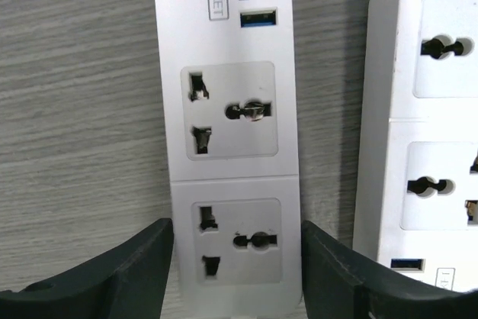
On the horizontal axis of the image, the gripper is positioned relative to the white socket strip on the left.
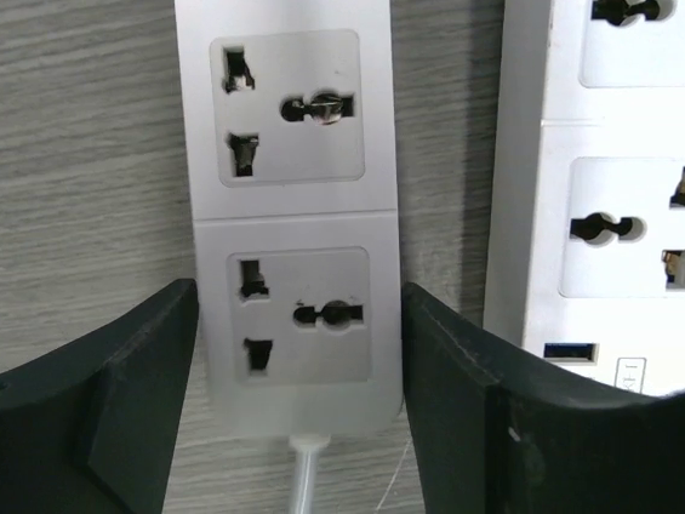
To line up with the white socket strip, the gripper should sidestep right.
